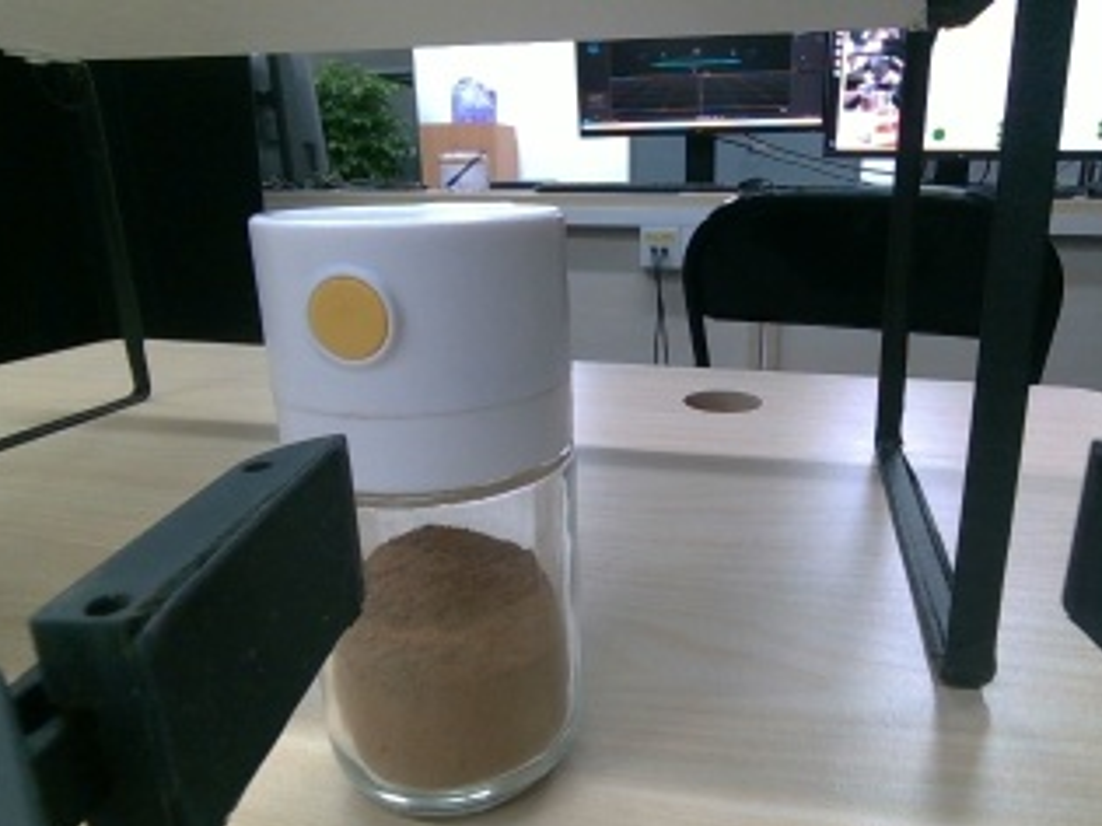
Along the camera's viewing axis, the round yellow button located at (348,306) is 12.6 centimeters out.
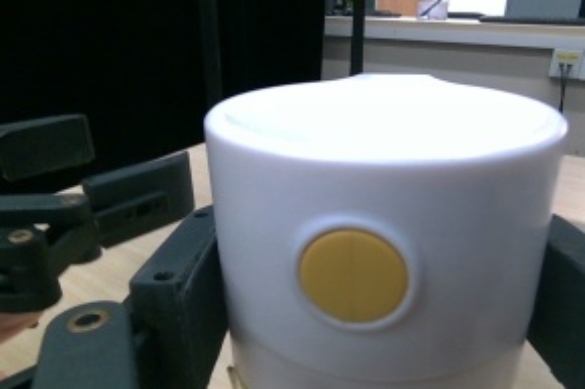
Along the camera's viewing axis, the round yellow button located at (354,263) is 6.0 centimeters out.
